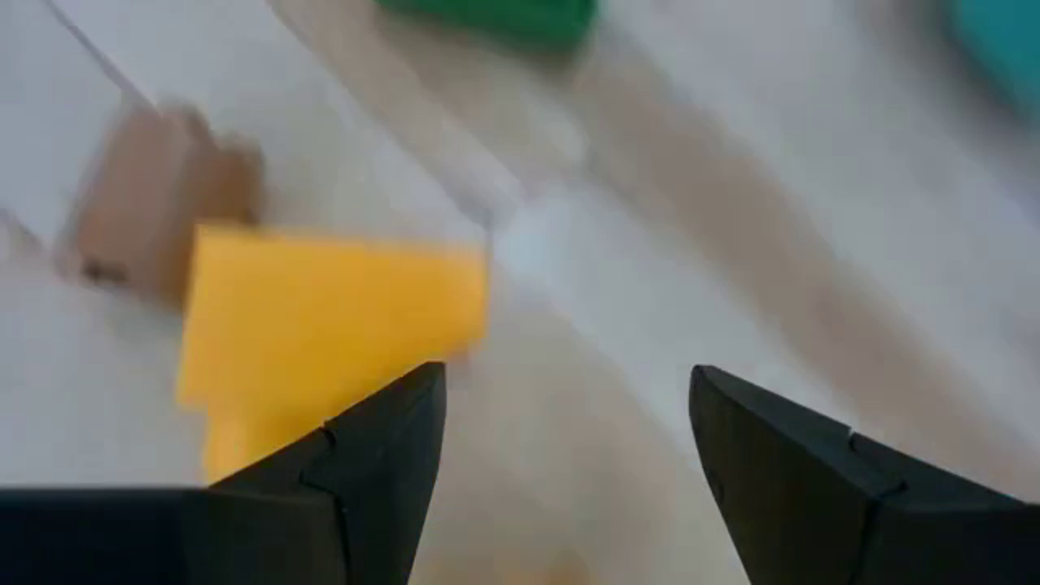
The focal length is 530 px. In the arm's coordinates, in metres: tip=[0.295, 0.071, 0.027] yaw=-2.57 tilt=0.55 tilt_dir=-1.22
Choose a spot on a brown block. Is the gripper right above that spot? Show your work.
Brown block: pixel (174, 179)
Spot straight below the gripper: (537, 385)
Offset right in the picture ≈ -0.088 m
Offset up in the picture ≈ 0.045 m
Picture right, in the arm's axes = (cos(yaw), sin(yaw)) = (cos(-2.57), sin(-2.57)) = (-0.841, -0.541)
Picture up, in the arm's axes = (-sin(yaw), cos(yaw)) = (0.541, -0.841)
Move = offset right · picture right + offset up · picture up = -0.088 · (-0.841, -0.541) + 0.045 · (0.541, -0.841) = (0.098, 0.010) m
Goal = tip + move = (0.295, 0.071) + (0.098, 0.010) = (0.393, 0.081) m
Distance to move = √(0.098² + 0.010²) = 0.099 m
Lined up (within 0.02 m)? 0.099 ≥ 0.02, so no
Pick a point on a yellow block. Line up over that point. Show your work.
Yellow block: pixel (322, 314)
Spot straight below the gripper: (537, 385)
Offset right in the picture ≈ -0.052 m
Offset up in the picture ≈ 0.015 m
Picture right, in the arm's axes = (cos(yaw), sin(yaw)) = (cos(-2.57), sin(-2.57)) = (-0.841, -0.541)
Picture up, in the arm's axes = (-sin(yaw), cos(yaw)) = (0.541, -0.841)
Move = offset right · picture right + offset up · picture up = -0.052 · (-0.841, -0.541) + 0.015 · (0.541, -0.841) = (0.052, 0.016) m
Goal = tip + move = (0.295, 0.071) + (0.052, 0.016) = (0.347, 0.087) m
Distance to move = √(0.052² + 0.016²) = 0.054 m
Lined up before the move (within 0.02 m)? 0.054 ≥ 0.02, so no
